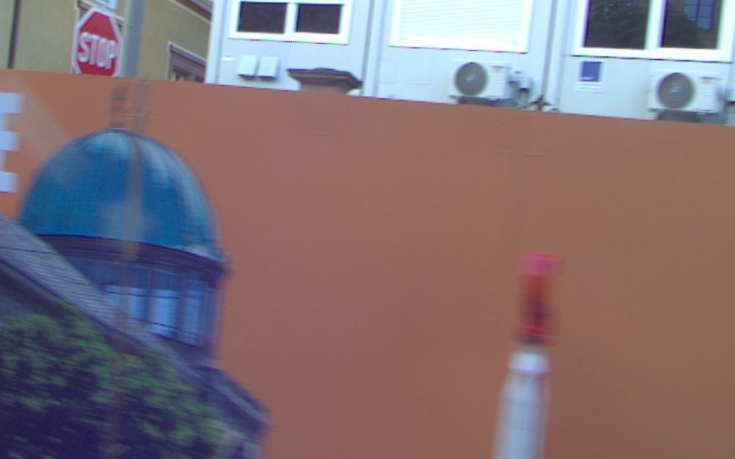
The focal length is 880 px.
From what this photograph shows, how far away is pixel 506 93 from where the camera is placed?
473 inches

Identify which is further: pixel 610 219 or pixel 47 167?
pixel 47 167

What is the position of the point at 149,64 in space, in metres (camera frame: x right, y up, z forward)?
(-4.46, 3.24, 17.58)

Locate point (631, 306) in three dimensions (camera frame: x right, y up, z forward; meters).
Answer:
(0.89, -0.26, 3.22)

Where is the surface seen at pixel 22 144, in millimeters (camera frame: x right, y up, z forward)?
(-1456, 349, 3574)

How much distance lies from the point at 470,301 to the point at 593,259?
440 mm

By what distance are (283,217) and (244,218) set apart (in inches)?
6.1

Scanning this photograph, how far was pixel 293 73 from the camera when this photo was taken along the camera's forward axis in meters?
11.3

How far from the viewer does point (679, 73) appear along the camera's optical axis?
11.5m

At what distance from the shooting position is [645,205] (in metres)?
3.25

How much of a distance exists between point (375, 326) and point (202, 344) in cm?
69

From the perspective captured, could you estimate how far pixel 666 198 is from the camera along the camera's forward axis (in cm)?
323

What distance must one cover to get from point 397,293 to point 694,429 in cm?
107

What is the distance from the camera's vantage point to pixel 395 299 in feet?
11.0

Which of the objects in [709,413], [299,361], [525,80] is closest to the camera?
[709,413]

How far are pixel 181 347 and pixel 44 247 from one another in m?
0.74

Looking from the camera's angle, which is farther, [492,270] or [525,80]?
[525,80]

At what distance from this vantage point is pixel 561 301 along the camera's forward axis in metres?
3.25

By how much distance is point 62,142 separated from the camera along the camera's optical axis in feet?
11.6

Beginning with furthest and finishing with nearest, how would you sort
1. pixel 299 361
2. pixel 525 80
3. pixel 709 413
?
pixel 525 80, pixel 299 361, pixel 709 413

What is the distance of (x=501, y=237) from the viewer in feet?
10.8

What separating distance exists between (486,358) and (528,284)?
0.43m

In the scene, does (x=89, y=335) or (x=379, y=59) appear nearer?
(x=89, y=335)
